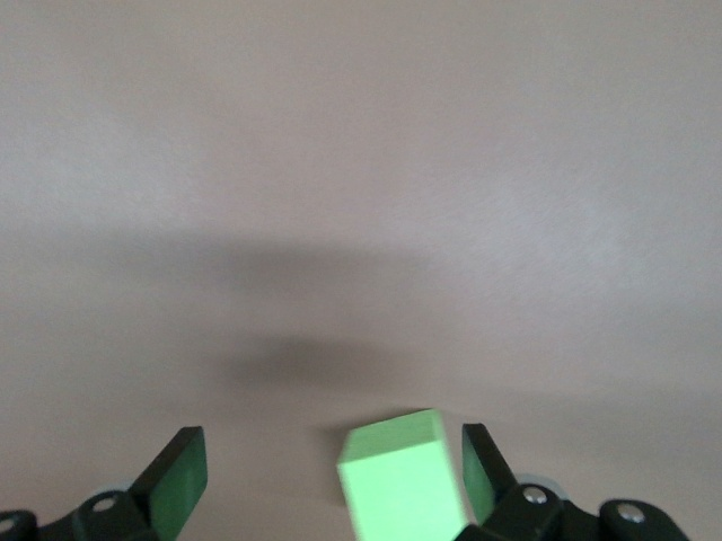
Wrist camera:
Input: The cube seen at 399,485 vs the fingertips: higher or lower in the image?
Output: The cube seen at 399,485 is lower in the image.
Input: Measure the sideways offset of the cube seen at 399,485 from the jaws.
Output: 3.2 centimetres to the right, roughly.
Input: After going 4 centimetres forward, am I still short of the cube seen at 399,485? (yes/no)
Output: yes
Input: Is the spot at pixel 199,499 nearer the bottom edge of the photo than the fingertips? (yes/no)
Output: Yes.
